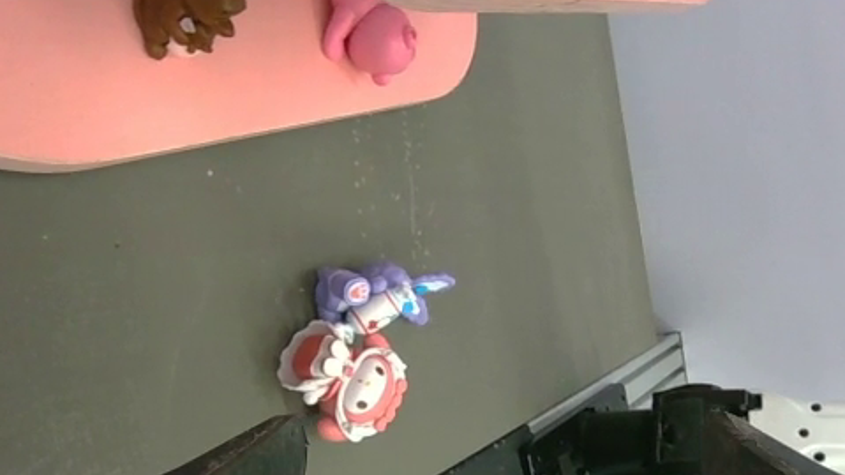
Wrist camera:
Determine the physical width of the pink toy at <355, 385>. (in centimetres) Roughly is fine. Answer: 5cm
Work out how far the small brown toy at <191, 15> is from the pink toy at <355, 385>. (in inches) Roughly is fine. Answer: 7in
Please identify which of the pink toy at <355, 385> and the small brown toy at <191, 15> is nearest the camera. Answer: The small brown toy
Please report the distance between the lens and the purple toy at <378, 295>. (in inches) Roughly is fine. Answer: 14in
